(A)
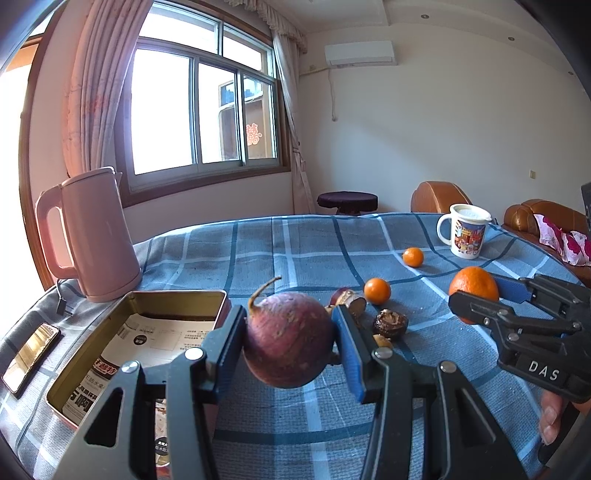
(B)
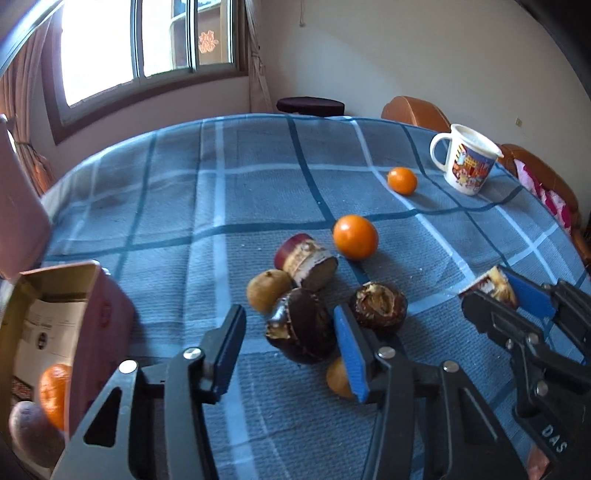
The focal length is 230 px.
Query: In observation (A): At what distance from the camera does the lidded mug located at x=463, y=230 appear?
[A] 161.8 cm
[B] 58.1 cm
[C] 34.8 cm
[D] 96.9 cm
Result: [C] 34.8 cm
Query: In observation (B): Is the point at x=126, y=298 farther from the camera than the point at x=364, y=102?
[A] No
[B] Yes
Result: [A] No
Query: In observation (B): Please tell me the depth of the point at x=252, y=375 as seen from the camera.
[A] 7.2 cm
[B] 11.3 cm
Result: [B] 11.3 cm
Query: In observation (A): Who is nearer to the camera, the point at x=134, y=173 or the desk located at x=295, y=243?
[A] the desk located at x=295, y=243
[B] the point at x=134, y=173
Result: [A] the desk located at x=295, y=243
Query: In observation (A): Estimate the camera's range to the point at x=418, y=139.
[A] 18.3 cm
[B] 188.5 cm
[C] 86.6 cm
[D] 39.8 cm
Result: [B] 188.5 cm
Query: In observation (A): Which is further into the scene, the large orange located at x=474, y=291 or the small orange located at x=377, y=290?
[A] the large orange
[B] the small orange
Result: [B] the small orange
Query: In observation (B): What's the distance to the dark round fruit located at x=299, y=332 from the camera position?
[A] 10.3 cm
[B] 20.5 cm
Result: [A] 10.3 cm
